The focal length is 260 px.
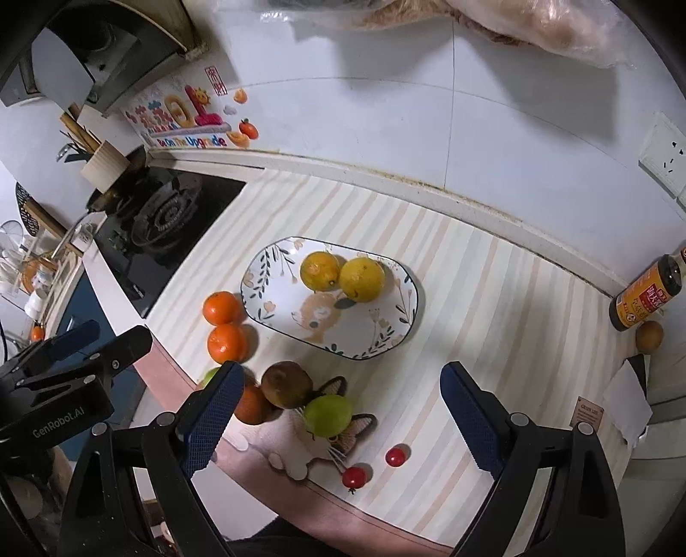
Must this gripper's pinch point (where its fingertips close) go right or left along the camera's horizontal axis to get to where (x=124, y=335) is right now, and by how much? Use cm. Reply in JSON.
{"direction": "left", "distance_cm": 12.9}

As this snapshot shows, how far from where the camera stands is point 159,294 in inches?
19.11

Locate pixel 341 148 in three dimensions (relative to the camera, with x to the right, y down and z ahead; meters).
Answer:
(0.000, -0.266, 0.446)

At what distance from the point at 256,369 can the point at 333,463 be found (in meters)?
0.180

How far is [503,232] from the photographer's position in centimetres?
38.6

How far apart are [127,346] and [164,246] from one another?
0.546 metres

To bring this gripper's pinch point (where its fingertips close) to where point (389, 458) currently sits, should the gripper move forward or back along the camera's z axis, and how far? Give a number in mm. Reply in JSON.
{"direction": "forward", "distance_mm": 148}

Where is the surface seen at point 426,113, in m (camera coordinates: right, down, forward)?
(0.119, -0.247, 0.294)

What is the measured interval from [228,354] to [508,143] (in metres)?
0.492

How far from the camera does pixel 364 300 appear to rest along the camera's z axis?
13.97 inches

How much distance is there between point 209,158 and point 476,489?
0.995 metres

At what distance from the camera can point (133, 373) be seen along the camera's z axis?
3.680 ft

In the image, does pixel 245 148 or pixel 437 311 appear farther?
pixel 245 148

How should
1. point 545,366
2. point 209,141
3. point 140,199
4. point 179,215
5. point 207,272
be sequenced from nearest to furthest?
1. point 545,366
2. point 207,272
3. point 179,215
4. point 209,141
5. point 140,199

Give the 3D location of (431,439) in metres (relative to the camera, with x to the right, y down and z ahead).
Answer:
(0.118, 0.193, 0.292)

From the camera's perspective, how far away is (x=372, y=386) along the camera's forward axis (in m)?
0.339

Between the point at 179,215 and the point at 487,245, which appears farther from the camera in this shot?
the point at 179,215

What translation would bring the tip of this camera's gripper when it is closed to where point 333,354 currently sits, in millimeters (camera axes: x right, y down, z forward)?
(-12, 54, 239)

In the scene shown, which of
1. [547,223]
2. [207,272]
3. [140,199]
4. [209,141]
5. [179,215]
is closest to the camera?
[547,223]

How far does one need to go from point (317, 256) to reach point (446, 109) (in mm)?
277

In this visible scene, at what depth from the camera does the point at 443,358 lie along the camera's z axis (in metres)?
0.336

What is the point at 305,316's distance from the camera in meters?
0.393

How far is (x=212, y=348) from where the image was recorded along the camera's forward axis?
14.01 inches

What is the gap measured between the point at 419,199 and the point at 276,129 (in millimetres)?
330

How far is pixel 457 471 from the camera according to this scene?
0.263 metres

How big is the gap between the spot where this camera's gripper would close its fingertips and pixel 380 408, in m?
0.233

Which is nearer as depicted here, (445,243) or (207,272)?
(445,243)
